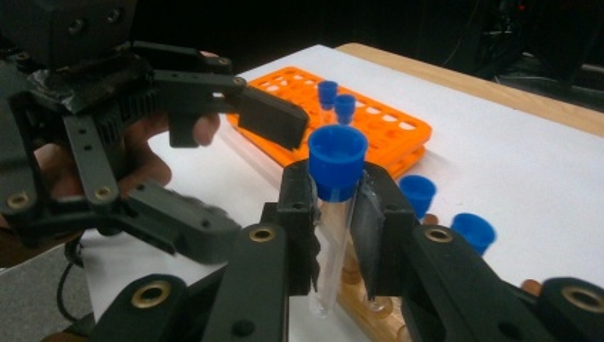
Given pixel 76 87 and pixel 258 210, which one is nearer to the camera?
pixel 76 87

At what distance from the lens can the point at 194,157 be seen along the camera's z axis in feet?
1.275

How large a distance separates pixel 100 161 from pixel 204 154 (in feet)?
0.909

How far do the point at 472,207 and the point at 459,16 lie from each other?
4.644 feet

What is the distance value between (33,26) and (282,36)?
1327mm

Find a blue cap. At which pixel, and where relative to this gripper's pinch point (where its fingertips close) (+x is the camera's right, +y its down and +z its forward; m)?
(338, 161), offset (-0.001, -0.009, -0.042)

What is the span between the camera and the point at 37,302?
1.067m

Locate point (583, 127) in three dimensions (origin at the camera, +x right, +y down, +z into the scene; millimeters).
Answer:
(355, -54, 387)

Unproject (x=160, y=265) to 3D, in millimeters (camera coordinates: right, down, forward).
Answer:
(-123, 83, 269)

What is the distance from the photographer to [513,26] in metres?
1.647

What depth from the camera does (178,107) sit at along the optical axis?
0.566 ft

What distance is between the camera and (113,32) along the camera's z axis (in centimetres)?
15.4

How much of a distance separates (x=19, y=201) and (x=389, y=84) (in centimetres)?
47.2

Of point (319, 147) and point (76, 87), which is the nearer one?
point (319, 147)

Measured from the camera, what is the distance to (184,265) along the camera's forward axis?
0.873 ft

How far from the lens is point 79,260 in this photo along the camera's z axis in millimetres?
289

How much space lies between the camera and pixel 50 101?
125 millimetres

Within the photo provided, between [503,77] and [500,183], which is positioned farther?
[503,77]
